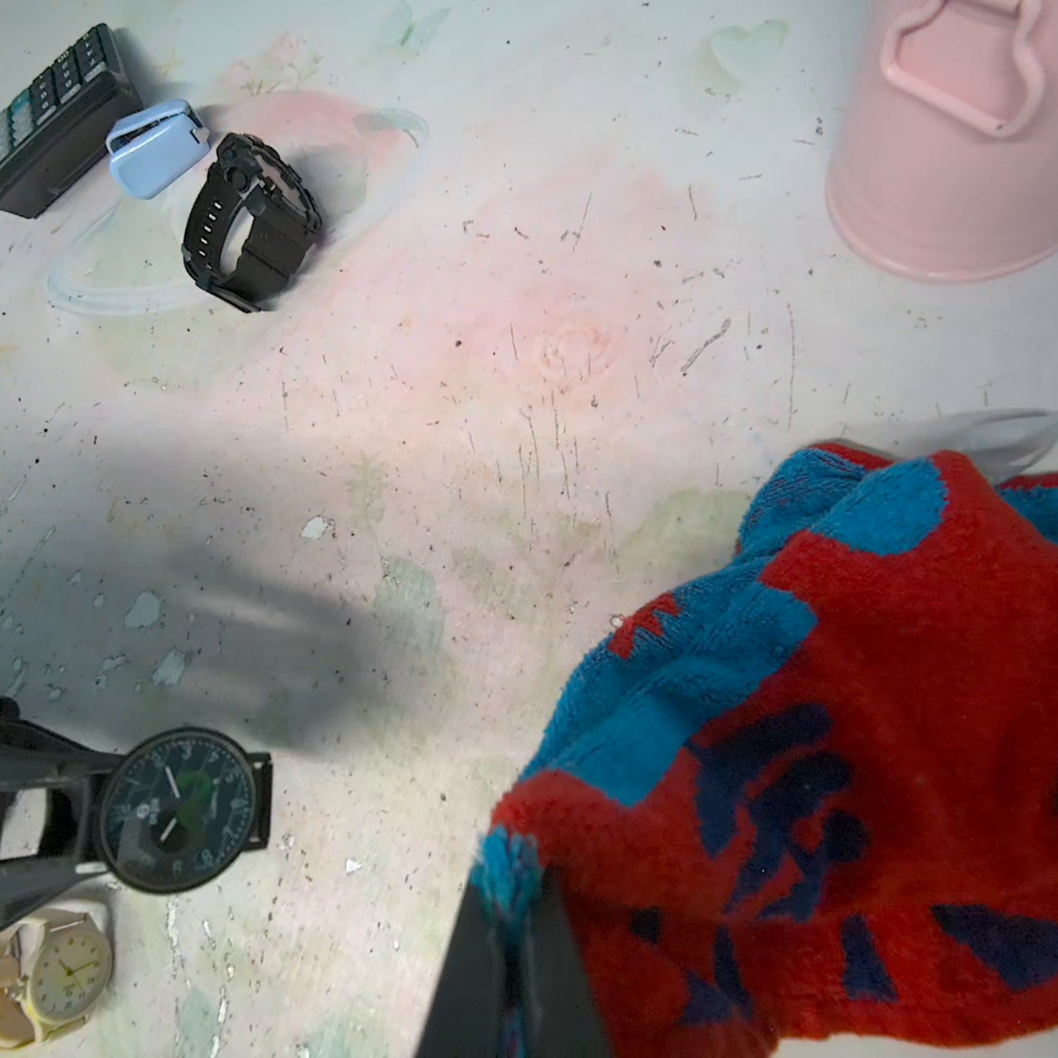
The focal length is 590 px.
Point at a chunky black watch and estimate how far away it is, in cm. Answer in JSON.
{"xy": [251, 182], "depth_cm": 29.3}
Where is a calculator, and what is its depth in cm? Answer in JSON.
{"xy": [45, 141], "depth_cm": 39.3}
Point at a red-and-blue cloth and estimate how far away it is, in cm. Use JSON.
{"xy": [950, 707], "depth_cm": 15.5}
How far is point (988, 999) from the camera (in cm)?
16.0
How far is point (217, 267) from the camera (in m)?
0.348
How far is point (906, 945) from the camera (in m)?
0.166
